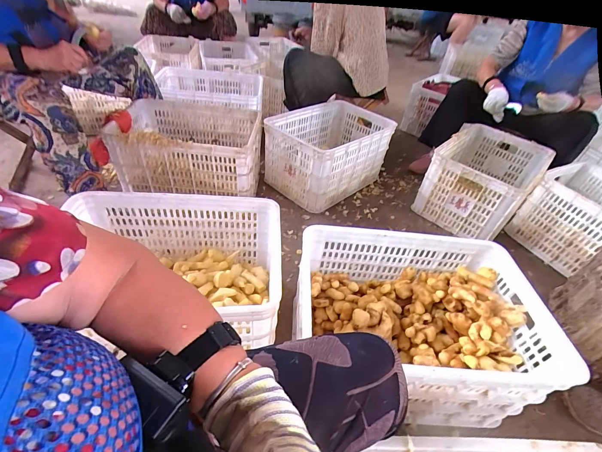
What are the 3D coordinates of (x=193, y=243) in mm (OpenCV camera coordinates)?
(-324, 53, 893)

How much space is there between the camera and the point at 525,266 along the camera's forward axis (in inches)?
46.63

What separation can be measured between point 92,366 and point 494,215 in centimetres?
126.0

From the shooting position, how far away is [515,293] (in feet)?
2.35

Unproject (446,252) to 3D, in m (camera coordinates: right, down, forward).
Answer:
(0.392, 0.071, 0.802)

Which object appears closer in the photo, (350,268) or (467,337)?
(467,337)

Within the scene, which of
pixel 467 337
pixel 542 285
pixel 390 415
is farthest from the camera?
pixel 542 285

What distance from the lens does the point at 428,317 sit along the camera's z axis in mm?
776

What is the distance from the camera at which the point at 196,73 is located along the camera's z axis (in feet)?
4.62

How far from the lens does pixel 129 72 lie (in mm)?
1063

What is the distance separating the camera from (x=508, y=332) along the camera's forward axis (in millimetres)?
679

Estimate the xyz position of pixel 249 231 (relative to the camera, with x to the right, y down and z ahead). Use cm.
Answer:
(-15.2, 1.6, 88.2)

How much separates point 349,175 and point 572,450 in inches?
39.69

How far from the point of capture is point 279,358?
1.208 ft

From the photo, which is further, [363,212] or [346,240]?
[363,212]

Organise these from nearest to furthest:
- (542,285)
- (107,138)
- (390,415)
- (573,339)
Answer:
(390,415)
(573,339)
(107,138)
(542,285)

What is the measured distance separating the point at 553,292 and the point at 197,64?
6.440ft

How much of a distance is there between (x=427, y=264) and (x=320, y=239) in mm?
316

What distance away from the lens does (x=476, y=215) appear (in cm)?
115.6

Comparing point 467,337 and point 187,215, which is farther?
point 187,215

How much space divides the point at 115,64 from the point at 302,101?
0.94m

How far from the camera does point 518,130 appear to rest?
1.41 metres

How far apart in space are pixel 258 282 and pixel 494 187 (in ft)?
2.90
